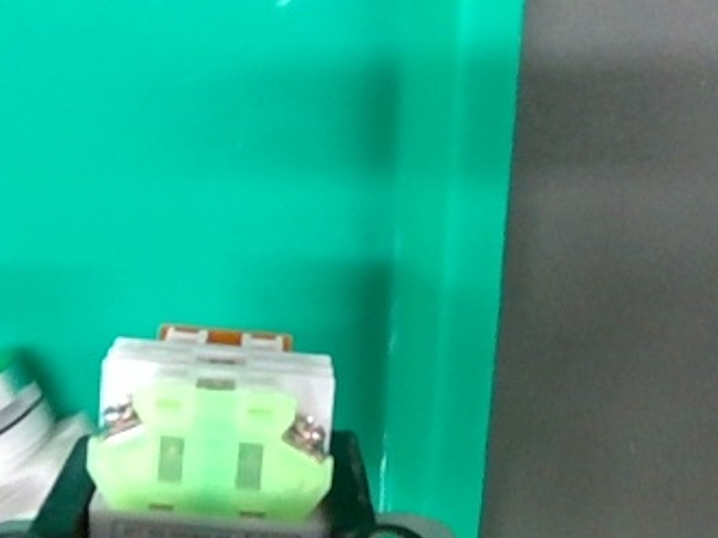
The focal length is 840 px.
### pixel x=374, y=5 vs pixel x=187, y=480, which is further away
Use a full sentence.
Of pixel x=374, y=5 and pixel x=187, y=480, the one with the larger depth is pixel x=374, y=5.

### Judge whether the green button located at x=215, y=471 lies more than 90 mm away from the camera. Answer yes or no.
yes

### Which sits in front relative to the camera, pixel x=536, y=450 or pixel x=428, y=380? Use a full sentence.
Between pixel x=428, y=380 and pixel x=536, y=450, the nearer to the camera turns out to be pixel x=428, y=380.

### How far does the camera sit from pixel x=654, y=228? Tell me briefly.
The camera depth at pixel x=654, y=228 is 240 mm.

### Next: pixel x=584, y=434 or pixel x=389, y=116, which is closer to the camera? Use a full sentence.
Between pixel x=584, y=434 and pixel x=389, y=116, the one more in the foreground is pixel x=389, y=116.

### How far apart are pixel x=536, y=450 and the green button located at x=215, y=471 in real space, point to point? Use a full sentence.
Pixel x=536, y=450 and the green button located at x=215, y=471 are 157 mm apart.

